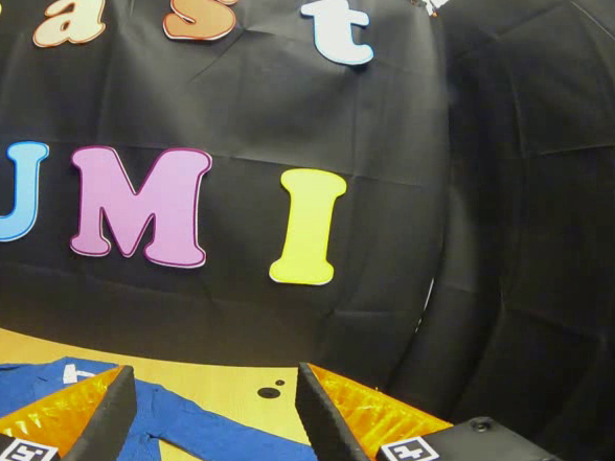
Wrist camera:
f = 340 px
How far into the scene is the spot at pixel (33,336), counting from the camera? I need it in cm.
Roughly 71.1 cm.

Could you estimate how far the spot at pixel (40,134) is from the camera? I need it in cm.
About 62.8 cm.

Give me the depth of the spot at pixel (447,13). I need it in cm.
81.8 cm from the camera.

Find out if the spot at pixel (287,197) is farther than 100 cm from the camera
No

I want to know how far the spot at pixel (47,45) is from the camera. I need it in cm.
58.6 cm.

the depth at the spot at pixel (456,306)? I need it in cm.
80.0 cm or so.

